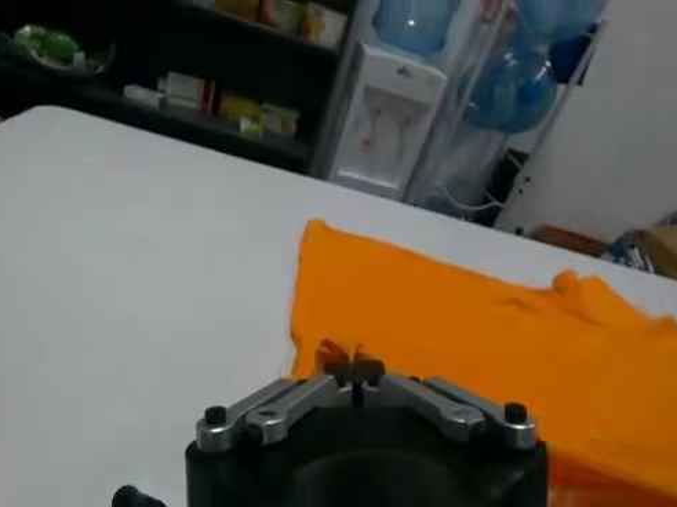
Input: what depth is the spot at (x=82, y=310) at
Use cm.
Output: Approximately 31.9 cm
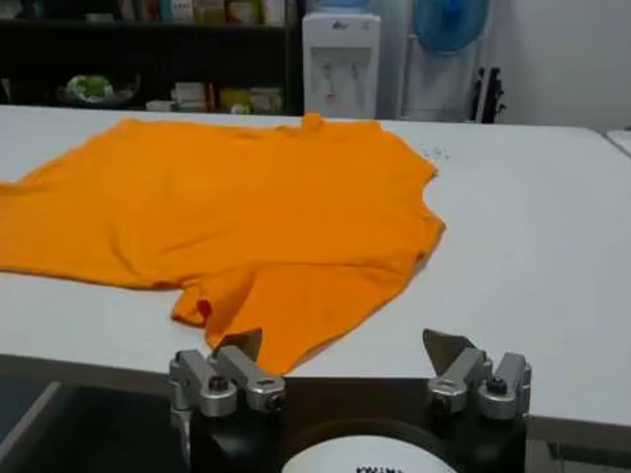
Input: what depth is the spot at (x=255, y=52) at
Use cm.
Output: Approximately 201.9 cm
